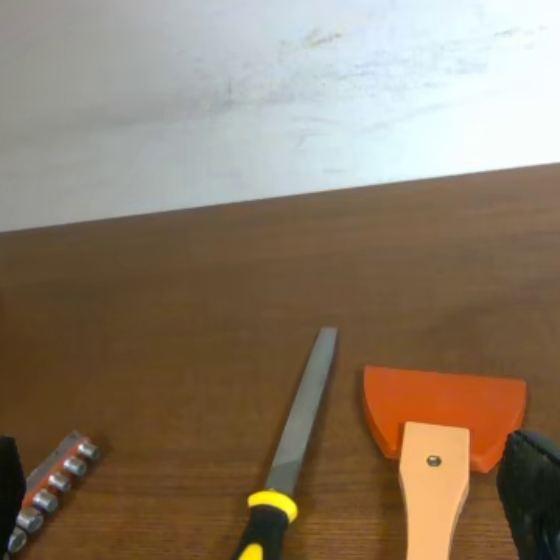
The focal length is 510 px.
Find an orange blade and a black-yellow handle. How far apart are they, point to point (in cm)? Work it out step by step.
Orange blade: pixel (475, 403), depth: about 29.7 cm
Black-yellow handle: pixel (271, 504), depth: about 25.7 cm
Difference across the image: about 12.8 cm
Depth difference = 29.7 - 25.7 = 4.0 cm
Total distance = sqrt(difference across the image^2 + depth difference^2) = sqrt(12.8^2 + 4.0^2) = 13.4 cm
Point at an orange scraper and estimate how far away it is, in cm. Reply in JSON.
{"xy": [444, 417], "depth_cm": 29.2}
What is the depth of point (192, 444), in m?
0.320
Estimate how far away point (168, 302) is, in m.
0.472
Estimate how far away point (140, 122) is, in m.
0.607
